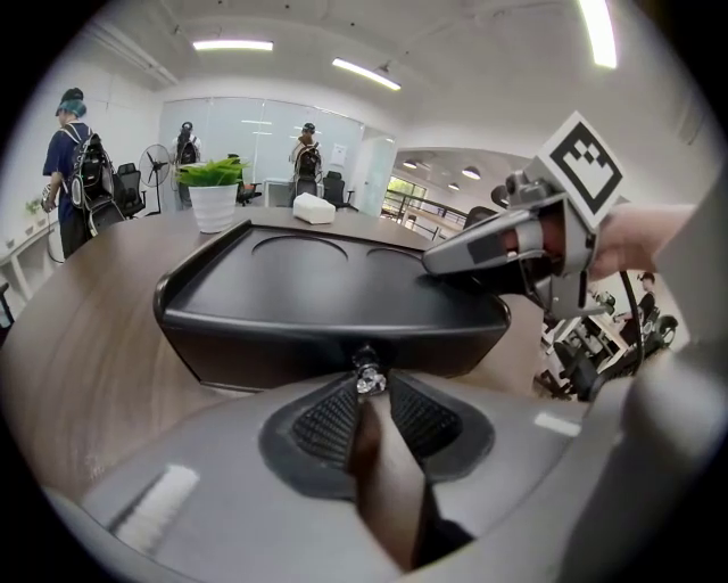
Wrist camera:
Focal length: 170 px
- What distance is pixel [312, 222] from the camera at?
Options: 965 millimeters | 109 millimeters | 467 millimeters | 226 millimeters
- 467 millimeters
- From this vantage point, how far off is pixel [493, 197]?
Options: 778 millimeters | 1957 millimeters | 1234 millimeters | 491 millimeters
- 778 millimeters
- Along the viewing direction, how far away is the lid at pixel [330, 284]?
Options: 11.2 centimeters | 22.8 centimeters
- 11.2 centimeters
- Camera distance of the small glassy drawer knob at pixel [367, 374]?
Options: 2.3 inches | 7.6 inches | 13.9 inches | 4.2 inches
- 4.2 inches
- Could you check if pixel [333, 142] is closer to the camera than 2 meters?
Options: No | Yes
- No
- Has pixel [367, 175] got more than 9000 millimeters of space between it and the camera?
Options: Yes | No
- No
